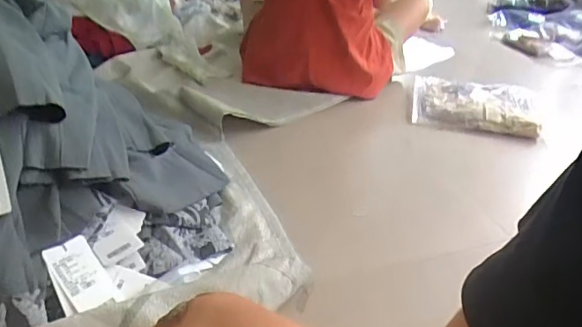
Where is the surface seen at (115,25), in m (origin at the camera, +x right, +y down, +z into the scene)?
(-0.495, -0.389, 1.435)

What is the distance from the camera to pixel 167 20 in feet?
4.95

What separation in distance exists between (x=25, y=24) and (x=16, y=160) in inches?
10.22

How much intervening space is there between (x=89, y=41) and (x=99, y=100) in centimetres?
60.4

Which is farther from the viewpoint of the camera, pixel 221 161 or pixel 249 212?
pixel 221 161

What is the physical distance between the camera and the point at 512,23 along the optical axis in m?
2.43

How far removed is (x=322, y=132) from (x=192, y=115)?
374mm

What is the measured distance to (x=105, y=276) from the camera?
0.75 m

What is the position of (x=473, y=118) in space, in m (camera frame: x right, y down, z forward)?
(0.525, -0.130, 1.454)

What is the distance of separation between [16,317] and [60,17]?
0.50 metres

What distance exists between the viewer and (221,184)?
3.374 ft

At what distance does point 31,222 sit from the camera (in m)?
0.71

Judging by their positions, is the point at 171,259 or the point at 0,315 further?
the point at 171,259

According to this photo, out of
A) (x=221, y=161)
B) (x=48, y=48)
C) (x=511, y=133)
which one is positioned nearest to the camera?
(x=48, y=48)

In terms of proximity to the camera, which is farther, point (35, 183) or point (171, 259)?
point (171, 259)

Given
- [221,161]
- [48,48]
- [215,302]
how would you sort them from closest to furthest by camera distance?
[215,302], [48,48], [221,161]

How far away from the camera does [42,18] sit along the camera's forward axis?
84.1 centimetres

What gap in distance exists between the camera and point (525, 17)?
8.115 ft

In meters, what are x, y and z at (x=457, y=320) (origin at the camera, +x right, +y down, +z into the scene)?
(0.117, 0.111, 0.355)

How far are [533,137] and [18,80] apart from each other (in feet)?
4.13

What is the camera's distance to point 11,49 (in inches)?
29.60

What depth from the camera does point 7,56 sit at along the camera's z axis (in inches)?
29.06

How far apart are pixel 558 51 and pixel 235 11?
4.405ft
